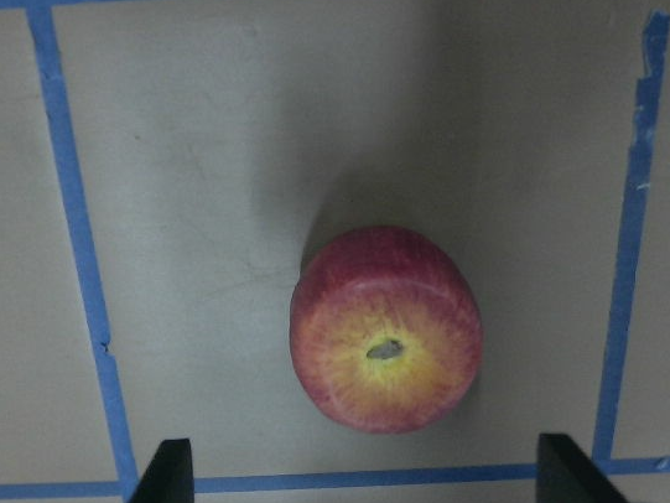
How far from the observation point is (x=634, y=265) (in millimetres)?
257

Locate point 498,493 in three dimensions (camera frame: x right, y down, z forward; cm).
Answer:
(8.5, 12.5, 30.2)

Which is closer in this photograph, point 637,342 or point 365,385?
point 365,385

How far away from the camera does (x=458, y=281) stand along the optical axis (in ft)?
0.692

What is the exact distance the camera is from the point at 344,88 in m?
0.227

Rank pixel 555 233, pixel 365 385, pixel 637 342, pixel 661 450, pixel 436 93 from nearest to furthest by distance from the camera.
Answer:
pixel 365 385 → pixel 436 93 → pixel 555 233 → pixel 637 342 → pixel 661 450

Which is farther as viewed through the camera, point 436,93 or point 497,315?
point 497,315

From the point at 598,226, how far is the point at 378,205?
9.5cm

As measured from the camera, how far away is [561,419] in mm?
285

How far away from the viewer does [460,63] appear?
22.5 centimetres

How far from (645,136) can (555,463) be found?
158mm

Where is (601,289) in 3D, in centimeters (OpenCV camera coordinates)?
(11.9, 1.7, 26.0)

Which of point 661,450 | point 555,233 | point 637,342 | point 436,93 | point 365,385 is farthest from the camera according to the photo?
point 661,450

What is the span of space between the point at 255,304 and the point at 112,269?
6.5cm

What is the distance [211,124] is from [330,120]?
48 millimetres

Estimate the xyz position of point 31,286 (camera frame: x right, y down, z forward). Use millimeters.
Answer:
(-137, 16, 254)

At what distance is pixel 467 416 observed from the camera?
28.4 centimetres

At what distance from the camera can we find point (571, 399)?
28.1cm

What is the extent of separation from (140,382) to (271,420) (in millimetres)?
66

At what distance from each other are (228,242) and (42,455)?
153mm

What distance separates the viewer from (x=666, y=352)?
0.273 meters

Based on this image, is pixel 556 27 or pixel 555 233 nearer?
pixel 556 27

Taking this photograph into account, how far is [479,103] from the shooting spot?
0.755 ft
